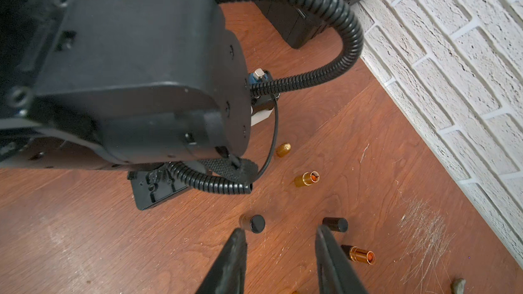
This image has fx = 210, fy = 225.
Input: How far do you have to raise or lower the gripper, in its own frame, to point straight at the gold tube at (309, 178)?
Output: down 14.0 cm
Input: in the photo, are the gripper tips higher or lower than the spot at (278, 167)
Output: lower
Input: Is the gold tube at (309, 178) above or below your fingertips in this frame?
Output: above
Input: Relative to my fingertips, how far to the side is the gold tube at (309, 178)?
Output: right 3.6 cm
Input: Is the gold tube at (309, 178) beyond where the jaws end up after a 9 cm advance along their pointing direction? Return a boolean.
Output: true
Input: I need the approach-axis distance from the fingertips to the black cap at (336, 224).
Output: 17.1 cm
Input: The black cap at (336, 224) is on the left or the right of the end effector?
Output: right
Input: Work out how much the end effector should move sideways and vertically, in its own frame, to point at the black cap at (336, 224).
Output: right 8.0 cm; down 20.1 cm
